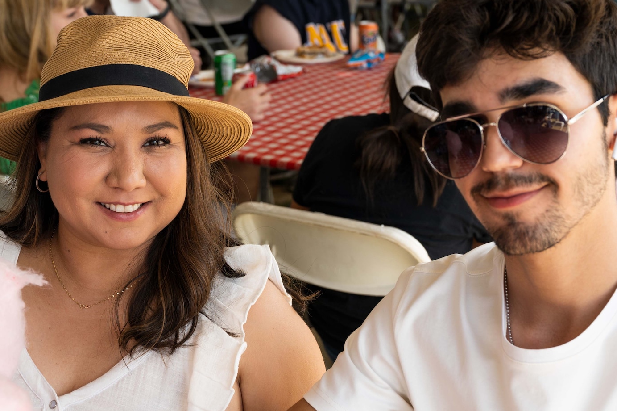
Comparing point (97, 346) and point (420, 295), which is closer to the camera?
point (420, 295)

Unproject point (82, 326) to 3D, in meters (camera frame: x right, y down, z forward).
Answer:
(-0.55, 0.30, 1.82)

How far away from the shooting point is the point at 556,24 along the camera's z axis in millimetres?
1342

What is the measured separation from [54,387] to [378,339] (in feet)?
2.60

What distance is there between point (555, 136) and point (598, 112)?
0.11m

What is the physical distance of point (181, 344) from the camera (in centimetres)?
173

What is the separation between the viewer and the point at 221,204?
2054 millimetres

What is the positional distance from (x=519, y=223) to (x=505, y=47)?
1.03 feet

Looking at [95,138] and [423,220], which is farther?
[423,220]

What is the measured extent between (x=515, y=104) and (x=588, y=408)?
0.53 metres

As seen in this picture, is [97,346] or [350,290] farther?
[350,290]

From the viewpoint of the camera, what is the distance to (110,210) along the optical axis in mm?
1714

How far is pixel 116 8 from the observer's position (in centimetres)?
504

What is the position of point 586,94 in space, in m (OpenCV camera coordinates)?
(0.50, -0.20, 1.37)

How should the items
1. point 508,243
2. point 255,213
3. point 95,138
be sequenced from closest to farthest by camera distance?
1. point 508,243
2. point 95,138
3. point 255,213

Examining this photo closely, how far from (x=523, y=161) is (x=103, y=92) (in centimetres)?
90

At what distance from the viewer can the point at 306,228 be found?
7.67 feet

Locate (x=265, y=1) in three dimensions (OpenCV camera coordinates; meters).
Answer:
(-0.30, -1.43, 5.35)

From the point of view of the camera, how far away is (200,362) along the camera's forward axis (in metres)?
1.69

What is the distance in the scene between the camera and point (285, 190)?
232 inches

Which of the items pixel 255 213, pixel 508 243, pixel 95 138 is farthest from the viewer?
pixel 255 213

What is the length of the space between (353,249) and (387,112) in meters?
0.96

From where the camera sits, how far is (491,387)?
4.54ft
